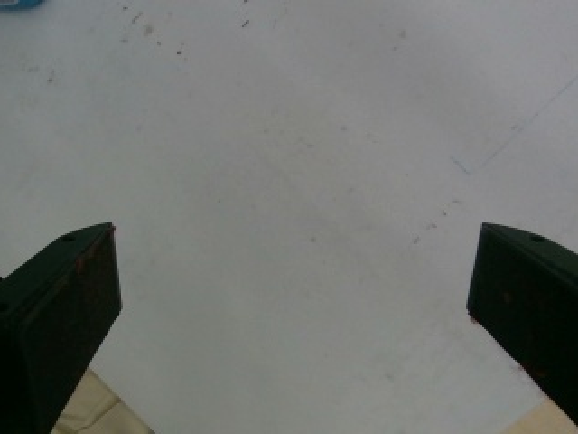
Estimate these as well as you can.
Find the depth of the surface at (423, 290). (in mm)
The camera is 228 millimeters from the surface at (423, 290).
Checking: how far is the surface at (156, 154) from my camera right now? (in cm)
Depth: 23.2 centimeters.
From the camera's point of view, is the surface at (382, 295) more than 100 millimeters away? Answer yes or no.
yes
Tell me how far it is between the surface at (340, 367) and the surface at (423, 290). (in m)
Just about 0.067 meters.
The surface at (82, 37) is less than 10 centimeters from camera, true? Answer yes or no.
no
